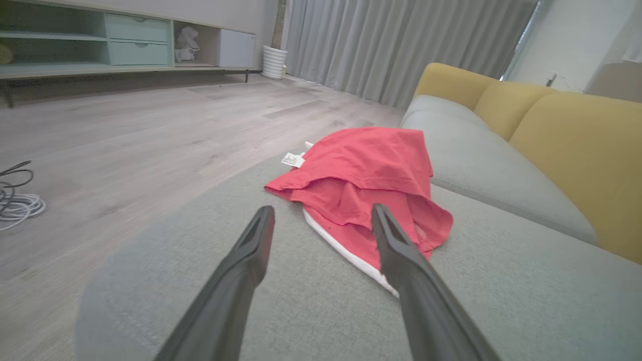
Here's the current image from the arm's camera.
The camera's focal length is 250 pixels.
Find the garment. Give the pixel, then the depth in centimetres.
column 371, row 171, 32.2 centimeters
